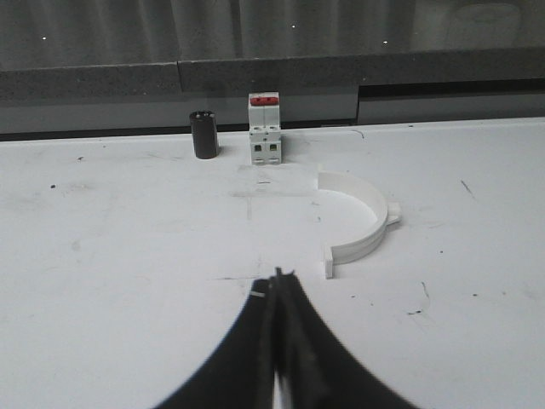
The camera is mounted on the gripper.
* **the dark cylinder near [203, 135] depth from viewpoint:** 49 cm.
* **true distance the white switch near [265, 128] to the dark cylinder near [203, 135]:** 7 cm.
* **the white switch near [265, 128] depth estimate:** 47 cm.
